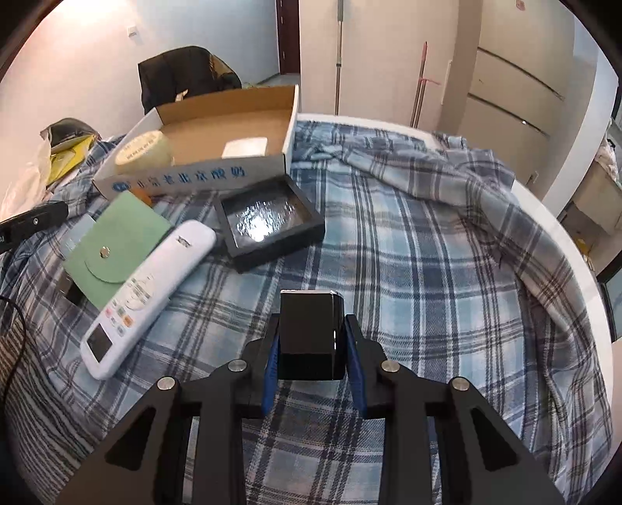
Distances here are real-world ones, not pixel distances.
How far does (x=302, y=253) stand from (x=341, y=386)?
93 millimetres

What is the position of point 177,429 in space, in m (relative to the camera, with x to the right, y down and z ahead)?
(-0.041, 0.052, 0.051)

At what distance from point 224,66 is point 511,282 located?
155.6cm

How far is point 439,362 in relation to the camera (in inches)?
4.77

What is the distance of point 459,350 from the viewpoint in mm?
124

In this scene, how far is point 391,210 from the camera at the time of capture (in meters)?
0.195

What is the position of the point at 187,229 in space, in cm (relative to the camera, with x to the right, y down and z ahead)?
(-9.4, -2.3, 16.5)

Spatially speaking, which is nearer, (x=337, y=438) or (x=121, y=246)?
(x=337, y=438)

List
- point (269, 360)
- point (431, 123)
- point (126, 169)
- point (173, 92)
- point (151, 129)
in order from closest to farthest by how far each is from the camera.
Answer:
1. point (269, 360)
2. point (126, 169)
3. point (151, 129)
4. point (173, 92)
5. point (431, 123)

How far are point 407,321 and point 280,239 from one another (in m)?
0.097

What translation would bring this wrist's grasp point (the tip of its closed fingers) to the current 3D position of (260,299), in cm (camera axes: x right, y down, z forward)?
(-3.3, -1.1, 1.9)

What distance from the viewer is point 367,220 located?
0.187 m

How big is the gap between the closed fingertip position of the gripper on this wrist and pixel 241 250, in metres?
0.065

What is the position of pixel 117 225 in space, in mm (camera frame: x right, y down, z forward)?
(-161, -29, 151)

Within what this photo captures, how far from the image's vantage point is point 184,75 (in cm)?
90.5

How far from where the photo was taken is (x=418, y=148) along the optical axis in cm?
22.9

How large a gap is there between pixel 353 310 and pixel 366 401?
0.081 metres

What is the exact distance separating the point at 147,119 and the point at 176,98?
1178 millimetres

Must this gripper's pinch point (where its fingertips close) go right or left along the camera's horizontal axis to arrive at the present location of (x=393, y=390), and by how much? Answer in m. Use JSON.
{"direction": "right", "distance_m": 0.026}

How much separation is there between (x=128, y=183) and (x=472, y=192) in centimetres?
33.4

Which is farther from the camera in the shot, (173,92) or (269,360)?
(173,92)

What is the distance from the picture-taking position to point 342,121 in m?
0.308

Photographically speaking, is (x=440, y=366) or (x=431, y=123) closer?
(x=440, y=366)

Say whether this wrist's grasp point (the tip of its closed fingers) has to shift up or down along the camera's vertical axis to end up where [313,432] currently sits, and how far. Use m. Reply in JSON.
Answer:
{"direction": "down", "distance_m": 0.055}

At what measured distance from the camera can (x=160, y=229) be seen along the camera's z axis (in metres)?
0.164

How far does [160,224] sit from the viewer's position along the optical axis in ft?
0.543

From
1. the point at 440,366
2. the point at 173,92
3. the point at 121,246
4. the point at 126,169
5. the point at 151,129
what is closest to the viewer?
the point at 440,366
